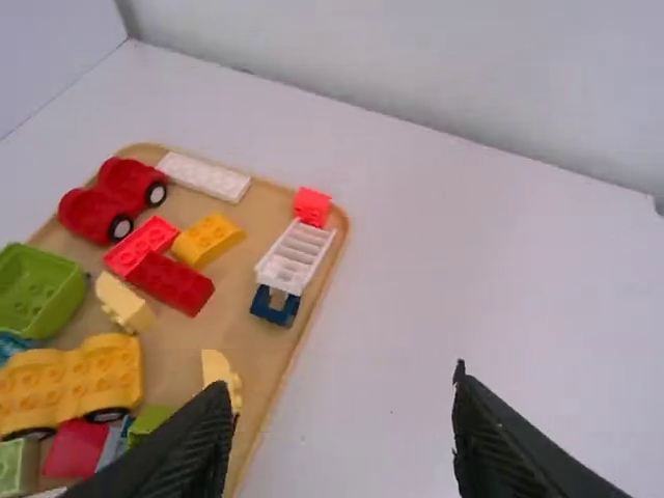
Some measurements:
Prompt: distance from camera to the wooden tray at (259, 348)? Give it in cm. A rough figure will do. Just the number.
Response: 34

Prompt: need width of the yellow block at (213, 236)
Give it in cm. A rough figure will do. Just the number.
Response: 4

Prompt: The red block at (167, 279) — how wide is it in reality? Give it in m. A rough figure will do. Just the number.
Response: 0.03

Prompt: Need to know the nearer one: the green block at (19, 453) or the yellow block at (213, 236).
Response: green block

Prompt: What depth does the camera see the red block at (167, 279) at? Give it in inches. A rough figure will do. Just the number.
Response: 13

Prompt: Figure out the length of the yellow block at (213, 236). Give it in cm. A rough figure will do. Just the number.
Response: 6

